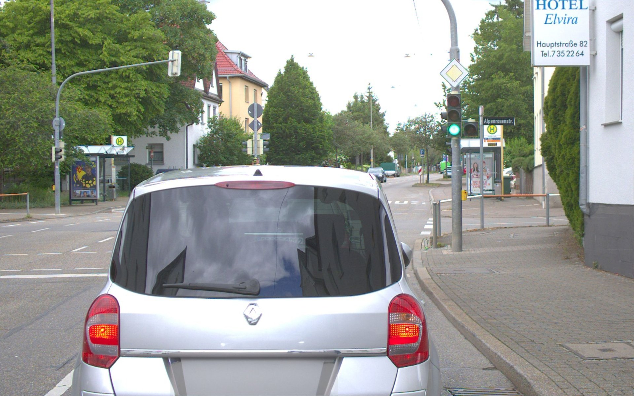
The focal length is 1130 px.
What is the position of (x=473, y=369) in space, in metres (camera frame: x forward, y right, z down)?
(9.02, 1.26, 1.39)

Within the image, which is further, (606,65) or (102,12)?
(102,12)

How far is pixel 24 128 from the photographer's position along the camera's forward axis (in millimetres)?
49309

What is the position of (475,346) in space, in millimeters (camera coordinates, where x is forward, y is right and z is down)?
(10179, 1447, 1362)

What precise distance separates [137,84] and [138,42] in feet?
10.2

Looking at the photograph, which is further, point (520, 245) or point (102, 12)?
point (102, 12)

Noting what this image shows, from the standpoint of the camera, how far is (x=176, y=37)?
67.0 m

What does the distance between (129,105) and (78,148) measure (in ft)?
37.4

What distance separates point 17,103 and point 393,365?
47241 mm

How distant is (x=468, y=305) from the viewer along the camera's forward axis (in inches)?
495

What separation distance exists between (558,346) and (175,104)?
2313 inches

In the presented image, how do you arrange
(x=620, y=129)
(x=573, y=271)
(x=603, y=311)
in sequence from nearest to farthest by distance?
(x=603, y=311) → (x=620, y=129) → (x=573, y=271)

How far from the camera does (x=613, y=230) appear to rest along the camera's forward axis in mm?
15812

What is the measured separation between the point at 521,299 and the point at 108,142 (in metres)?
50.7

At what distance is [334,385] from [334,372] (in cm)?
6

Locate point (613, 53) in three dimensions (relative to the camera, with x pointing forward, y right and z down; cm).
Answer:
(1568, 414, -194)

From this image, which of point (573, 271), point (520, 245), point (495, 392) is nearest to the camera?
point (495, 392)

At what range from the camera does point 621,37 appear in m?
15.6

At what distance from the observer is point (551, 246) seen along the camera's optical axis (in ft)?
71.3

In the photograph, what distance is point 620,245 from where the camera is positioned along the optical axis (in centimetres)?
1527

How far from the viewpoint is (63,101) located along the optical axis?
52.0 m

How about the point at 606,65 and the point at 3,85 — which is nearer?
the point at 606,65

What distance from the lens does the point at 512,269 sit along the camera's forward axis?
17.1 meters
